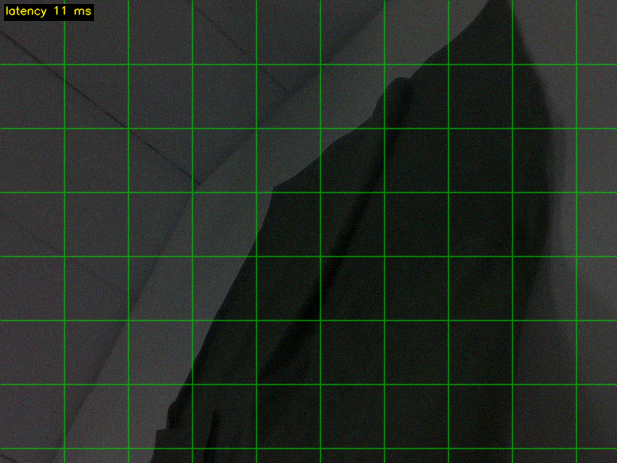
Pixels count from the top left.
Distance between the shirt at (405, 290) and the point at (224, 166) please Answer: 1008mm
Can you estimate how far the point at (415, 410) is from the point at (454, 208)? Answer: 179mm
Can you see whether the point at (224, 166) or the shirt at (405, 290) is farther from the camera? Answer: the point at (224, 166)
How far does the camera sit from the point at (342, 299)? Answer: 515mm
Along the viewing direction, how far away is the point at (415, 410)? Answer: 351mm
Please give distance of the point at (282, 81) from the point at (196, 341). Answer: 661mm
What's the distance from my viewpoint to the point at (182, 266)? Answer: 1110mm
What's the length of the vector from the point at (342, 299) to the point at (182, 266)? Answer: 655mm
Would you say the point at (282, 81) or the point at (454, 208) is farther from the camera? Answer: the point at (282, 81)
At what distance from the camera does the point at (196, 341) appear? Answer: 780mm
